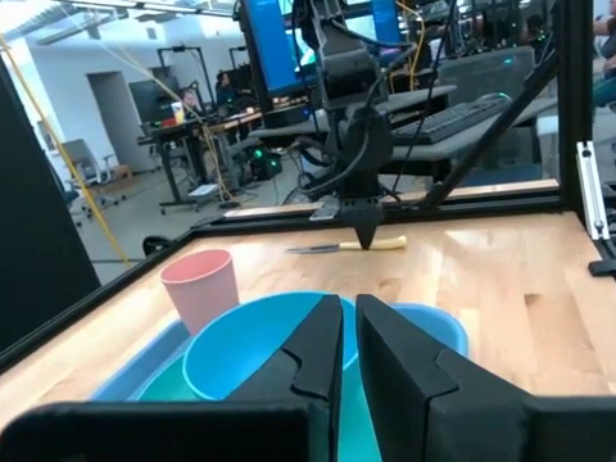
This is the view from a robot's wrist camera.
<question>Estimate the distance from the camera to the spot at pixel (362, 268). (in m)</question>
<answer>0.611 m</answer>
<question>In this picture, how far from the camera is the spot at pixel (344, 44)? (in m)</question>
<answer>0.550 m</answer>
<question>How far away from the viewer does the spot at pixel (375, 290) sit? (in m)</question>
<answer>0.541 m</answer>
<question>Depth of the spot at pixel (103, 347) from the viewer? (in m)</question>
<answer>0.560 m</answer>
